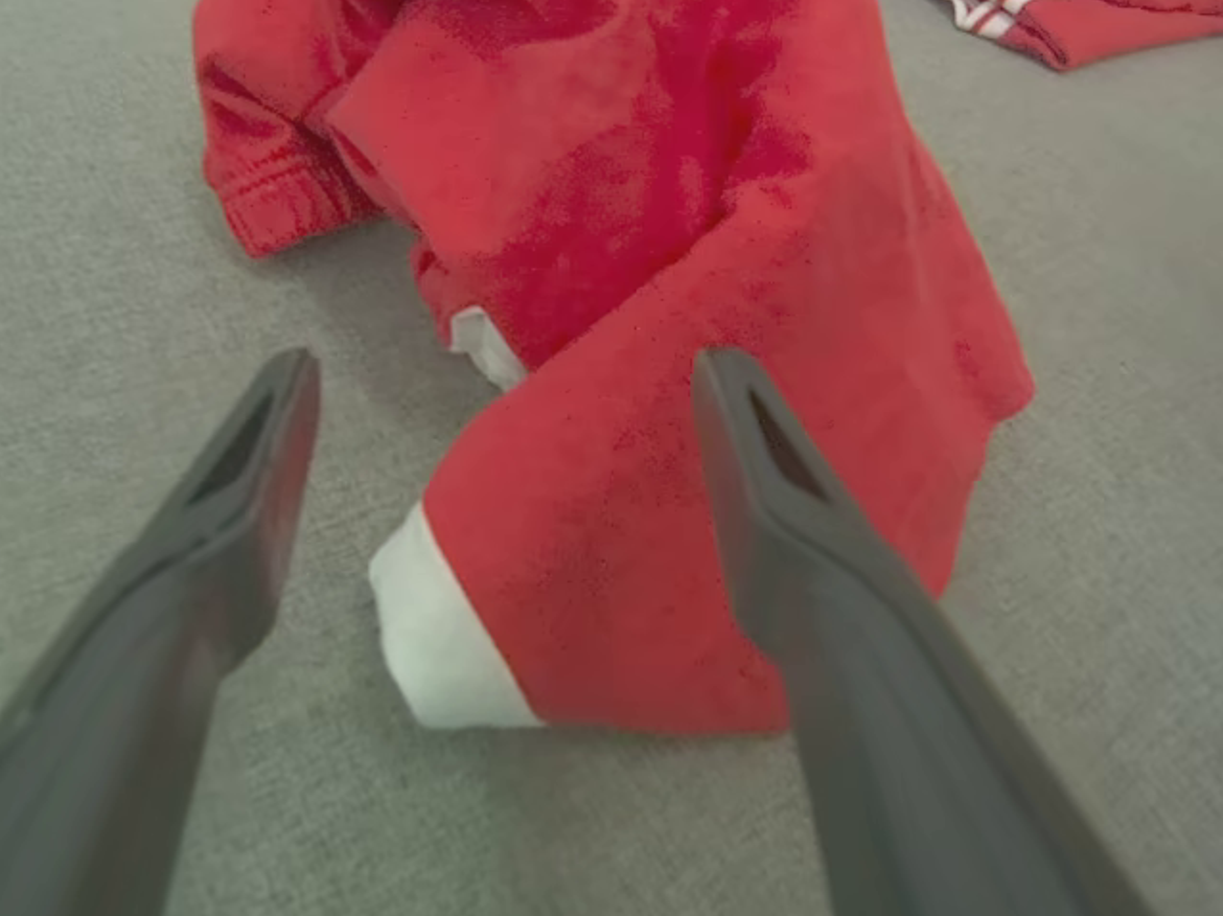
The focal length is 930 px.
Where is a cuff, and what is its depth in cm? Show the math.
Pixel: (432, 618)
Opposite edges: (380, 547), (482, 727)
Apparent size = sqrt((482 - 380)^2 + (727 - 547)^2) = 207 px
Actual size ≈ 2.9 cm
Distance = focal length * actual size / apparent size = 930 * 2.9 / 207 = 13.0 cm
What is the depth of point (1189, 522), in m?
0.202
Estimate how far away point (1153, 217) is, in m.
0.284
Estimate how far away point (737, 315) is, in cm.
13.6
